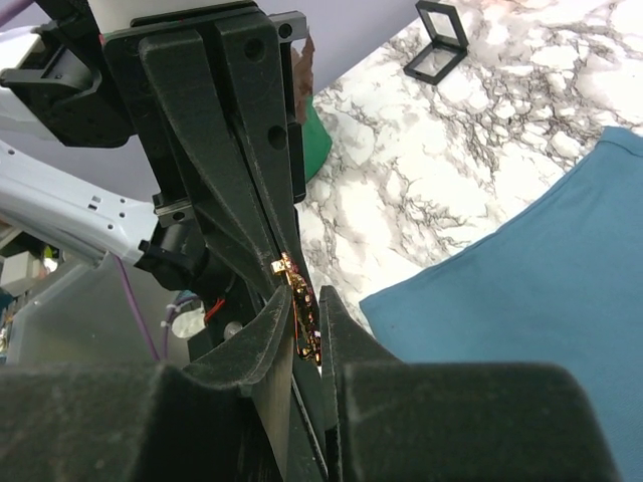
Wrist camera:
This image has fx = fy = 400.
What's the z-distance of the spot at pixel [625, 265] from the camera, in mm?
347 mm
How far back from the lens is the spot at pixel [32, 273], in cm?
206.6 cm
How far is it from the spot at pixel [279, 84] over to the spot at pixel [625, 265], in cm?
35.5 cm
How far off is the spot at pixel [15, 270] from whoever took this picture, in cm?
206.8 cm
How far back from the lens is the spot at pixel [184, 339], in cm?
55.6 cm
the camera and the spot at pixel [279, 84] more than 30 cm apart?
no
